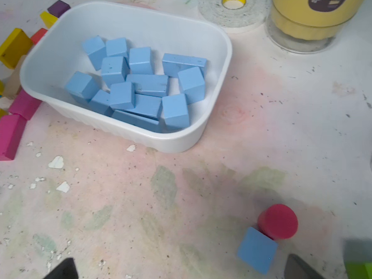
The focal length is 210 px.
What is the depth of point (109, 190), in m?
0.257
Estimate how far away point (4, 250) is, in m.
0.240
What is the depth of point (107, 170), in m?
0.269
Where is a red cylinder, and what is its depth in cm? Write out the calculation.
Location: (278, 221)
Edges: (263, 233), (294, 212)
Size in pixels = sqrt((294 - 263)^2 + (233 - 212)^2) = 37 px
Physical size ≈ 3.5 cm
Depth = focal length * physical size / size in pixels = 210 * 3.5 / 37 = 19.9 cm
